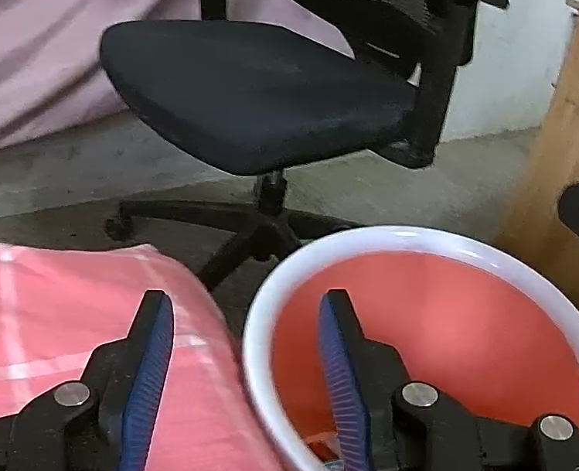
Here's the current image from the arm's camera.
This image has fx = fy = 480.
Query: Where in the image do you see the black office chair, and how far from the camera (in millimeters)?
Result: 316,65, 689mm
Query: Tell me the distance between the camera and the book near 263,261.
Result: I don't see any book in this image.
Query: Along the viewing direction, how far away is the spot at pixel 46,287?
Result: Maybe 267mm.
